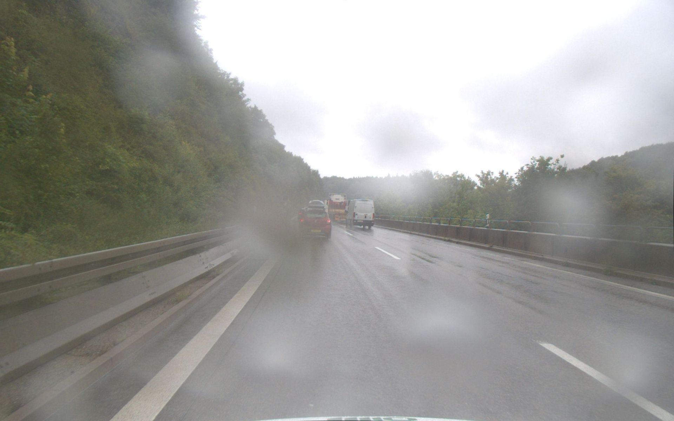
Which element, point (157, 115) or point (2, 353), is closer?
point (2, 353)

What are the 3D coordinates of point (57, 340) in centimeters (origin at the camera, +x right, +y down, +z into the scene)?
(-281, 125, 558)

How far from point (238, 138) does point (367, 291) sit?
62612mm

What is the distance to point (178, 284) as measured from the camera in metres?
9.97

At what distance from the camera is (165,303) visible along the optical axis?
28.8 ft

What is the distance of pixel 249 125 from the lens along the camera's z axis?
73271 mm

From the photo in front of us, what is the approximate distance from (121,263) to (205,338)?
1.84 meters

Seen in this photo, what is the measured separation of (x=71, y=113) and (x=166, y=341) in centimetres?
1447

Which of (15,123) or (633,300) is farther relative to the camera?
(15,123)

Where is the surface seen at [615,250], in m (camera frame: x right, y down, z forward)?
(7.62, 1.16, 15.79)

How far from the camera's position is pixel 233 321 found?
769 centimetres

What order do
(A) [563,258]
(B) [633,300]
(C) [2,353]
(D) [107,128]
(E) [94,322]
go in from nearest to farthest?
(C) [2,353] < (E) [94,322] < (B) [633,300] < (A) [563,258] < (D) [107,128]

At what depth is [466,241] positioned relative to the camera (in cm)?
2876

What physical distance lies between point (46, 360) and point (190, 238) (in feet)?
21.0

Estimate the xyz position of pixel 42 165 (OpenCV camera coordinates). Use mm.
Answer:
(-6155, -811, 11627)

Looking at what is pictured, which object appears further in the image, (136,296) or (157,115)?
(157,115)

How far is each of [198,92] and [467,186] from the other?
43806 millimetres

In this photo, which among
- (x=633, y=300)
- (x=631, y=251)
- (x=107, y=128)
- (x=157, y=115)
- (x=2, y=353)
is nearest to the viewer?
(x=2, y=353)

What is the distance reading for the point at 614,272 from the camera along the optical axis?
14.7 metres

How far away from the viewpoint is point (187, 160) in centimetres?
2594

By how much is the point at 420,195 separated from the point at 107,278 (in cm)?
5766

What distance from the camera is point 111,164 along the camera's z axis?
16.3 metres

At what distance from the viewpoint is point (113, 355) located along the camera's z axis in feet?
18.0
